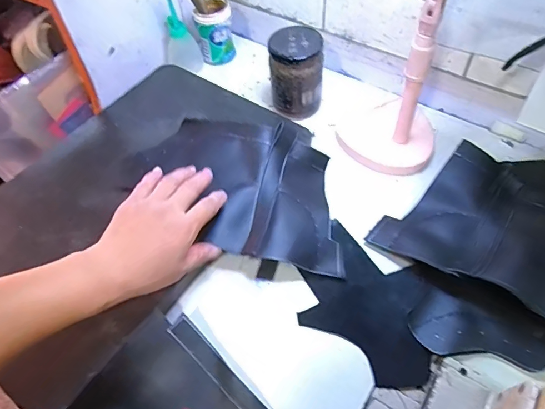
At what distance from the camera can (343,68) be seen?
619mm

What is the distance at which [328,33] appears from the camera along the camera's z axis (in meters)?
0.600

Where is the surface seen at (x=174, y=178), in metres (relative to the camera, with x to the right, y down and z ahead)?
(-0.095, -0.025, 0.411)

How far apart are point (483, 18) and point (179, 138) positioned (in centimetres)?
37.0

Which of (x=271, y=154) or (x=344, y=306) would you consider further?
(x=271, y=154)

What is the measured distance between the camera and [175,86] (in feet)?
1.917

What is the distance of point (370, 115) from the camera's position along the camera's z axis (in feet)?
1.802

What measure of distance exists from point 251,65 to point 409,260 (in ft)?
1.208

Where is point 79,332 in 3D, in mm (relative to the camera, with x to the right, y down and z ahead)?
(-174, 115, 385)

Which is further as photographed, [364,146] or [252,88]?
[252,88]

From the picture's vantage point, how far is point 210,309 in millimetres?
421

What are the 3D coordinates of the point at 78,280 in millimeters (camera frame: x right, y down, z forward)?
(-146, 57, 320)

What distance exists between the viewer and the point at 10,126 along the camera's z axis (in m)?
0.509

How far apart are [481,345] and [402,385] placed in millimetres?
80

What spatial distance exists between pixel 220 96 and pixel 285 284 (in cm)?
27.4

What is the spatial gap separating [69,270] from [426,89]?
47.8cm

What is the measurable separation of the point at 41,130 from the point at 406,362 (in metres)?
0.504

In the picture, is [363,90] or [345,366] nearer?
[345,366]

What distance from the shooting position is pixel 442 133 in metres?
0.532

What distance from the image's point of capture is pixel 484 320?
394 millimetres

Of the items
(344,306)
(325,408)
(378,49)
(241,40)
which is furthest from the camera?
(241,40)

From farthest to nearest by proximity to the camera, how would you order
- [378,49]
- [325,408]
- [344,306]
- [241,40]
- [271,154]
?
1. [241,40]
2. [378,49]
3. [271,154]
4. [344,306]
5. [325,408]

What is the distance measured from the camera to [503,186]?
0.458 m
